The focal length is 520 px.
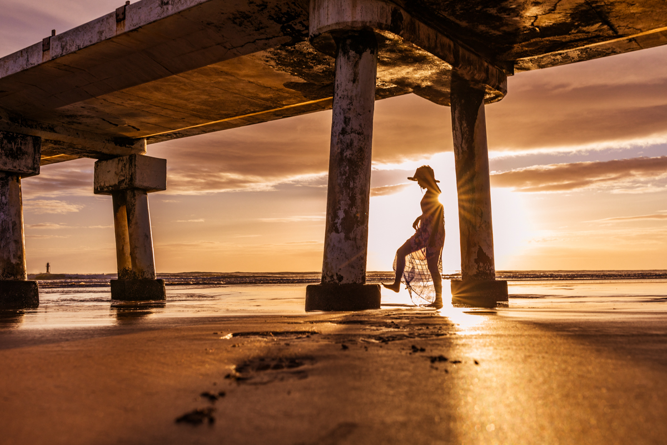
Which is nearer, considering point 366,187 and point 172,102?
point 366,187

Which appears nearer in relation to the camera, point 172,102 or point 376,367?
point 376,367

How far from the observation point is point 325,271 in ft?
20.5

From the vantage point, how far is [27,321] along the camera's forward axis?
5906 mm

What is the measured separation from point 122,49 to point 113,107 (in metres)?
2.65

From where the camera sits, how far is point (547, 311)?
18.7 feet

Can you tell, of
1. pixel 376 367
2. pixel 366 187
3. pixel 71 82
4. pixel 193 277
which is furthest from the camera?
pixel 193 277

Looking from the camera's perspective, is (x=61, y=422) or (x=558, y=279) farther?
(x=558, y=279)

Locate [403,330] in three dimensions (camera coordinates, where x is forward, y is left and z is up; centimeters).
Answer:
(372, -50, -78)

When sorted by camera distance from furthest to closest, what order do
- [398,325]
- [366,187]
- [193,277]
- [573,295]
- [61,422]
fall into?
1. [193,277]
2. [573,295]
3. [366,187]
4. [398,325]
5. [61,422]

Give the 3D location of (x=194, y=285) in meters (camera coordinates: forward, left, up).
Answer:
(25.33, 6.77, -3.08)

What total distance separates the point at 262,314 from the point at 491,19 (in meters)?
4.92

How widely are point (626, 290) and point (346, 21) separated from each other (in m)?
10.9

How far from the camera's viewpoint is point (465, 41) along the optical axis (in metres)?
7.73

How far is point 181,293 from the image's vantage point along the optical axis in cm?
1670

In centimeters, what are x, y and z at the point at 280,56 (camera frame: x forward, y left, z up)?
(799, 81, 255)

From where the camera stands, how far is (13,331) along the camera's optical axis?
4.53 m

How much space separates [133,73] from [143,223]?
4847 millimetres

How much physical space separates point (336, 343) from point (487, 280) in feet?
18.4

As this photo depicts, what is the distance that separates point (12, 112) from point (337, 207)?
8.14 m

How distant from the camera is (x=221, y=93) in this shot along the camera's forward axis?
9.61 metres

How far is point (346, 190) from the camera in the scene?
6.16 m

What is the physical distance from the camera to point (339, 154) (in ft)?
20.5
